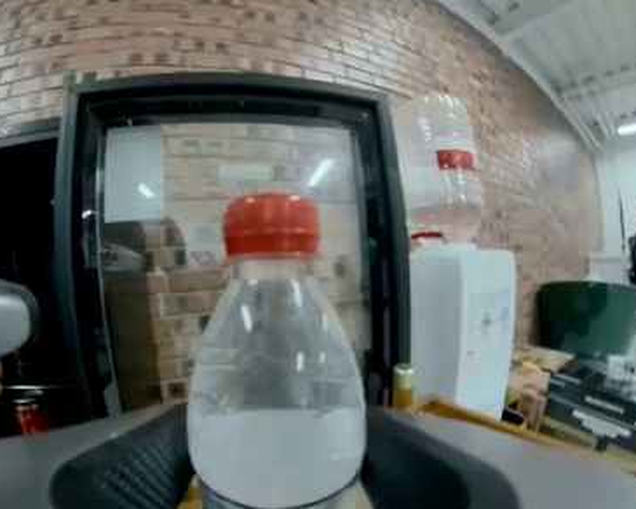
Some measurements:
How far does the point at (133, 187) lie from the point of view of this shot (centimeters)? 23.2 cm
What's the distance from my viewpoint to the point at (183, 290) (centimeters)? 25.1 cm
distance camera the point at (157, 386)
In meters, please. 0.229 m
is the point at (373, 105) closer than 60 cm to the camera yes
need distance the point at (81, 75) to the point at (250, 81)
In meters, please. 0.713 m
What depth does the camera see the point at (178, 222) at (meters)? 0.252 m
